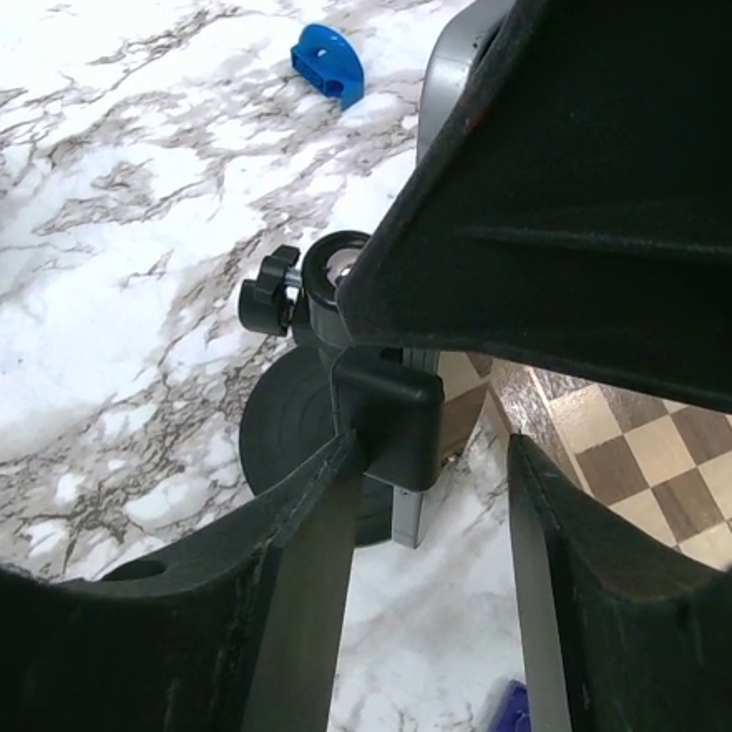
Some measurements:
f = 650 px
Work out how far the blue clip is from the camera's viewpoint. 40.4 centimeters.
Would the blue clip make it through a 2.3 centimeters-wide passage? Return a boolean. False
